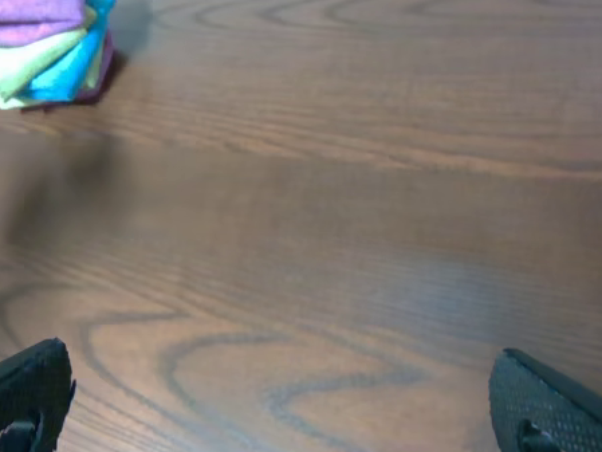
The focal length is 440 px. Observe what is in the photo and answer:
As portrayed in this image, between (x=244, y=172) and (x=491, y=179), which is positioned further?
(x=244, y=172)

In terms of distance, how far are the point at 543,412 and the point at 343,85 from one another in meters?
0.445

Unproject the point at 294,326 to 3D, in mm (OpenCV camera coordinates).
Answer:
(-6, 79, 346)

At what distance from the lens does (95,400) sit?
0.345 meters

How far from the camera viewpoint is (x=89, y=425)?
33.5cm

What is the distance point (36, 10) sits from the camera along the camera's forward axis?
501 mm

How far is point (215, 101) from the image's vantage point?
0.513m

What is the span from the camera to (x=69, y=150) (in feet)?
1.717

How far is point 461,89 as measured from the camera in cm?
44.2

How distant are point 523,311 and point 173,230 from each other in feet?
1.010

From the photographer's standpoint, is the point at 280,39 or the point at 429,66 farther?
the point at 280,39

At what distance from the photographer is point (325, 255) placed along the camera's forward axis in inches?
14.69

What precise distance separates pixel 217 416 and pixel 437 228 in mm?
227

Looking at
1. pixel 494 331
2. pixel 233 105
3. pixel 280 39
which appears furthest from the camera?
pixel 280 39

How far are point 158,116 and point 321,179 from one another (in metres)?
0.237

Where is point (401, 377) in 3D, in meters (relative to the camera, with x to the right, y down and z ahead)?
(0.070, 0.106, 0.310)

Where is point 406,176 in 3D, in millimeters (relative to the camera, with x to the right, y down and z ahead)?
(95, -45, 400)

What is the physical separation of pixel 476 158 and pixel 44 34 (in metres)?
0.521

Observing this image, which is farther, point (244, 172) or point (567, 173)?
point (244, 172)

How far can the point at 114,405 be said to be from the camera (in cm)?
33.9

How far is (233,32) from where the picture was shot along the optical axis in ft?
1.915

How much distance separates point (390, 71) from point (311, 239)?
0.723ft

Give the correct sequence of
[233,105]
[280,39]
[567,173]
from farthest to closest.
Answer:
[280,39] → [233,105] → [567,173]
